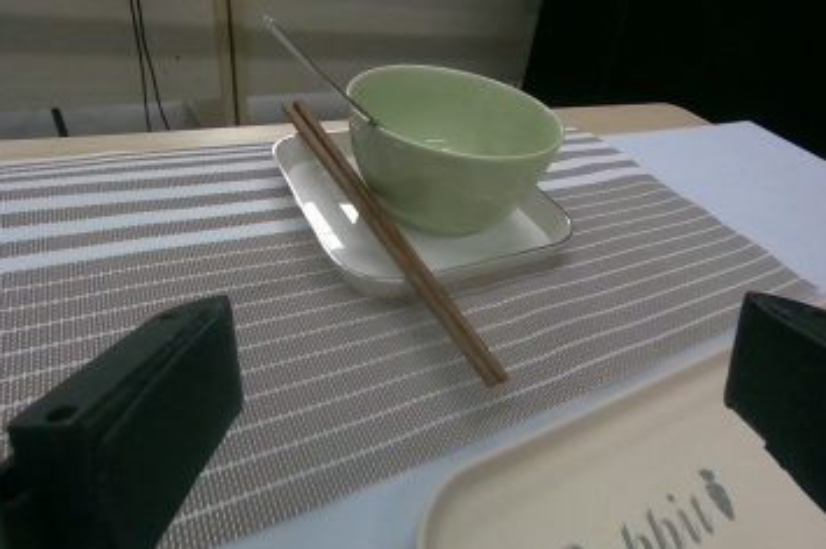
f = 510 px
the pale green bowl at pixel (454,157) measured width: 9.9 cm.
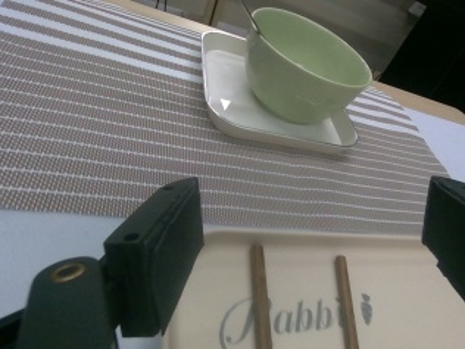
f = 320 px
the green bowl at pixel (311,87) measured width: 10.0 cm.
